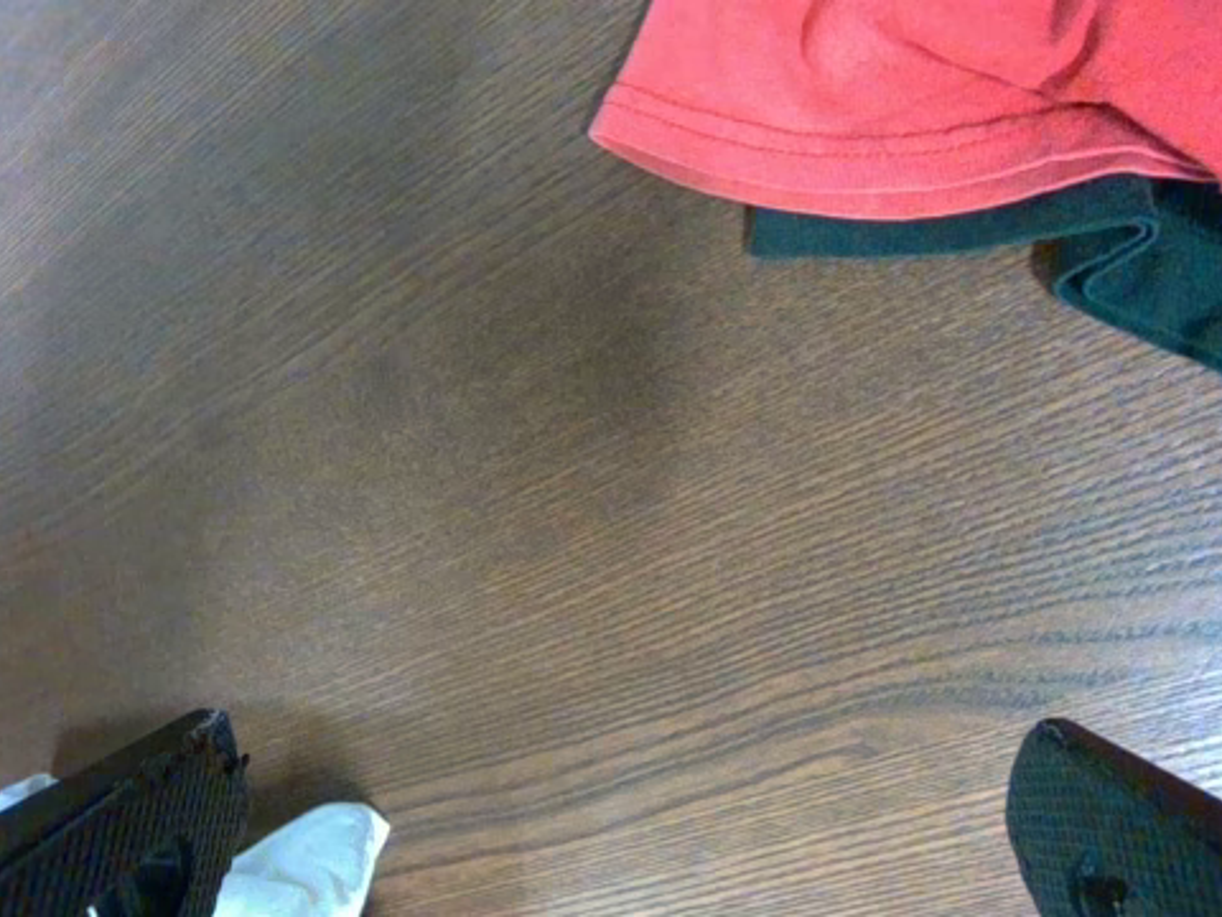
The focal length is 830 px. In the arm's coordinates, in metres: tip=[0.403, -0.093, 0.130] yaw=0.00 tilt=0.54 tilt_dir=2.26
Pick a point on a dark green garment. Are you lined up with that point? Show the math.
Dark green garment: pixel (1157, 263)
Where the gripper would land: (812, 575)
Gap right in the image ≈ 0.078 m
Gap up in the image ≈ 0.078 m
Image right, in the arm's axes = (cos(yaw), sin(yaw)) = (cos(0.00), sin(0.00)) = (1.000, 0.000)
Image up, in the arm's axes = (-sin(yaw), cos(yaw)) = (0.000, 1.000)
Move = gap right × image right + gap up × image up = 0.078 × (1.000, 0.000) + 0.078 × (0.000, 1.000) = (0.078, 0.078) m
Goal = tip + move = (0.403, -0.093) + (0.078, 0.078) = (0.481, -0.015) m
Length of the move = √(0.078² + 0.078²) = 0.110 m
Lined up (within 0.02 m)? 0.110 ≥ 0.02, so no
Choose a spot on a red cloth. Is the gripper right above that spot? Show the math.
Red cloth: pixel (884, 110)
Where the gripper would land: (812, 575)
Gap right in the image ≈ 0.018 m
Gap up in the image ≈ 0.120 m
Image right, in the arm's axes = (cos(yaw), sin(yaw)) = (cos(0.00), sin(0.00)) = (1.000, 0.000)
Image up, in the arm's axes = (-sin(yaw), cos(yaw)) = (0.000, 1.000)
Move = gap right × image right + gap up × image up = 0.018 × (1.000, 0.000) + 0.120 × (0.000, 1.000) = (0.018, 0.120) m
Goal = tip + move = (0.403, -0.093) + (0.018, 0.120) = (0.421, 0.027) m
Length of the move = √(0.018² + 0.120²) = 0.121 m
Lined up (within 0.02 m)? 0.121 ≥ 0.02, so no
